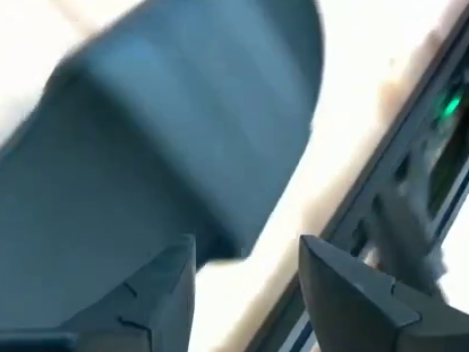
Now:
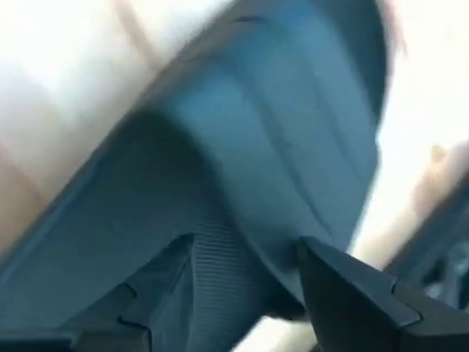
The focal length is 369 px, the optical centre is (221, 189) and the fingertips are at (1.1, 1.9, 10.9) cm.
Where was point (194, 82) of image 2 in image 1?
[116, 39]
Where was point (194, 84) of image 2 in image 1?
[117, 42]
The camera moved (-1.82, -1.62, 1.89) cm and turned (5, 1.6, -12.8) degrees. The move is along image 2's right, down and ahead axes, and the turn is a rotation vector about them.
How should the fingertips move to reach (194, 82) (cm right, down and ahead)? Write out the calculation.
Same point in image 1: (116, 39)
Lens distortion: small
Corrected for the turn = (116, 39) rotated by (-5, -1.6, 12.8) degrees = (140, 54)
Shift in x = 140 − 194 = -54 px
Pixels from centre = 140 − 221 = -81 px
Depth = (focal length × move right − pixels from centre × move ahead) ÷ shift = (369 × (-1.82) − (-81) × 1.89) ÷ (-54) = (-671.58 − (-153.09)) ÷ (-54) = -518.49 ÷ (-54) = 9.6 cm
Right of the camera = (x − centre x) × depth ÷ focal length = (194 − 221) × 9.6 ÷ 369 = -0.7 cm
Down from the camera = (y − centre y) × depth ÷ focal length = (82 − 189) × 9.6 ÷ 369 = -2.8 cm
Offset = (right, down, depth) − fingertips = (-0.7, -2.8, 9.6) − (1.1, 1.9, 10.9) = (-1.8, -4.7, -1.3) cm
Between the fingers? no
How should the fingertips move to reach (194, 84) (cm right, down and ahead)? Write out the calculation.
Same point in image 1: (117, 42)
Lens distortion: small
Corrected for the turn = (117, 42) rotated by (-5, -1.6, 12.8) degrees = (140, 57)
Shift in x = 140 − 194 = -54 px
Pixels from centre = 140 − 221 = -81 px
Depth = (focal length × move right − pixels from centre × move ahead) ÷ shift = (369 × (-1.82) − (-81) × 1.89) ÷ (-54) = (-671.58 − (-153.09)) ÷ (-54) = -518.49 ÷ (-54) = 9.6 cm
Right of the camera = (x − centre x) × depth ÷ focal length = (194 − 221) × 9.6 ÷ 369 = -0.7 cm
Down from the camera = (y − centre y) × depth ÷ focal length = (84 − 189) × 9.6 ÷ 369 = -2.7 cm
Offset = (right, down, depth) − fingertips = (-0.7, -2.7, 9.6) − (1.1, 1.9, 10.9) = (-1.8, -4.6, -1.3) cm
Between the fingers? no
